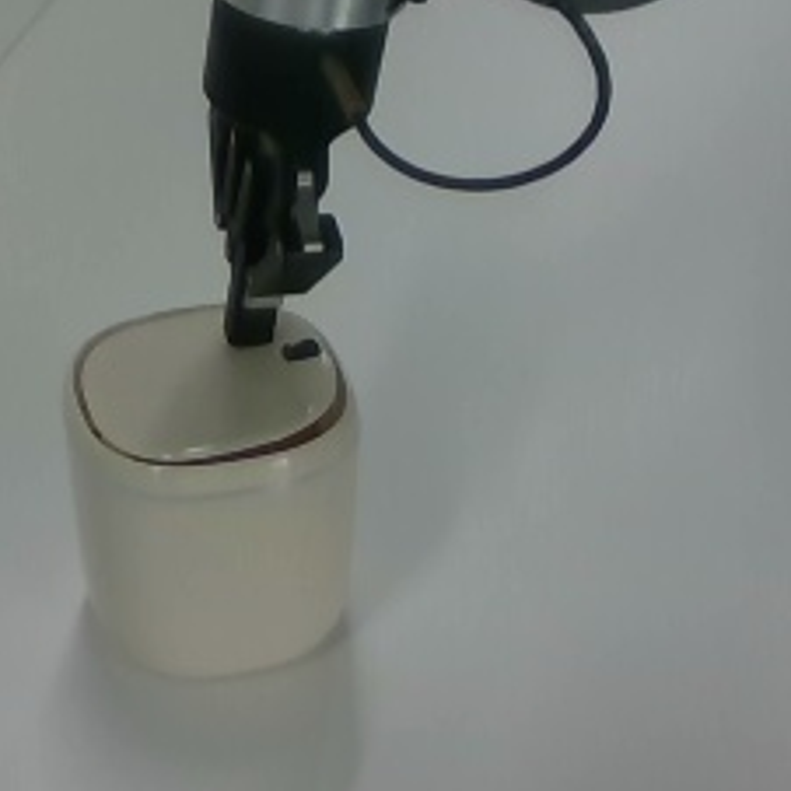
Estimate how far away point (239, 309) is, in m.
0.976
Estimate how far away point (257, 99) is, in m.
0.880
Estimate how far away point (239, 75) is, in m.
0.879
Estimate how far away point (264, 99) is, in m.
0.879
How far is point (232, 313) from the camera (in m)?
0.978
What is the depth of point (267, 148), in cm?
91.2
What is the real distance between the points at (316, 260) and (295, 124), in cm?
5.9
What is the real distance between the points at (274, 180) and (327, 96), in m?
0.047
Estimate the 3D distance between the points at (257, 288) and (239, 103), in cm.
9.0
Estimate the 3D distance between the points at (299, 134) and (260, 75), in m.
0.031
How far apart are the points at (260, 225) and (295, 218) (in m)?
0.044
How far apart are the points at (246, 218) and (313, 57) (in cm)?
9.2
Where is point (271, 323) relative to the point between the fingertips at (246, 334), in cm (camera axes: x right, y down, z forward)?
1.0, -0.4, -1.9
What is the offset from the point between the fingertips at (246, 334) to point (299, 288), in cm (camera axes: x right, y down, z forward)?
1.9, -1.9, -5.5
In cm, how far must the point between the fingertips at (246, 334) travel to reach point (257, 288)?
6.3
